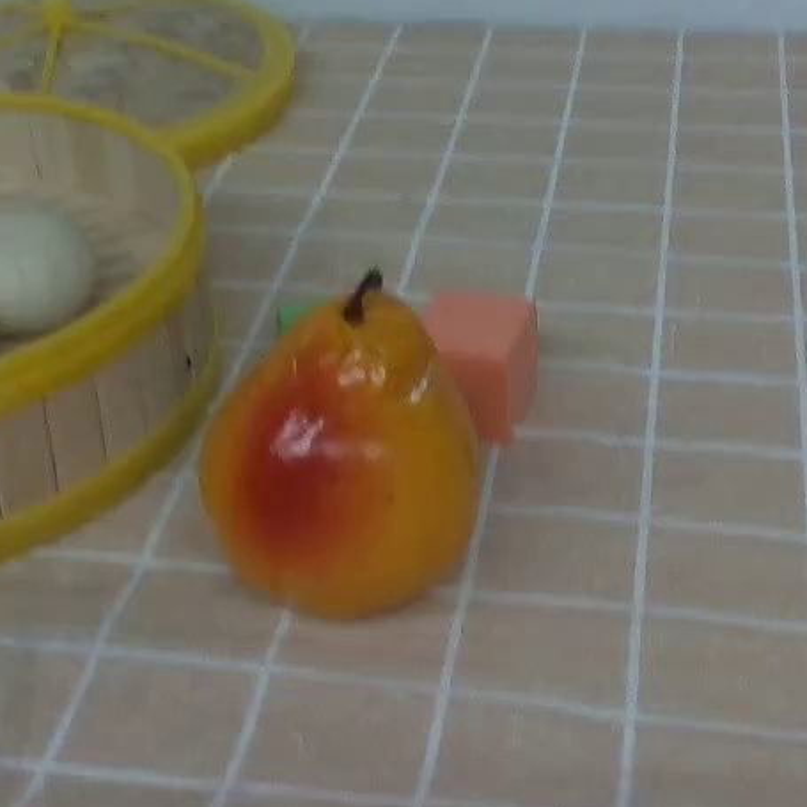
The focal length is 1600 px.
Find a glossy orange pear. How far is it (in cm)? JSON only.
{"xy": [341, 442], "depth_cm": 42.6}
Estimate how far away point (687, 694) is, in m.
0.425
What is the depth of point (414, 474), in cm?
43.1
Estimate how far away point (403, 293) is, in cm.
61.1
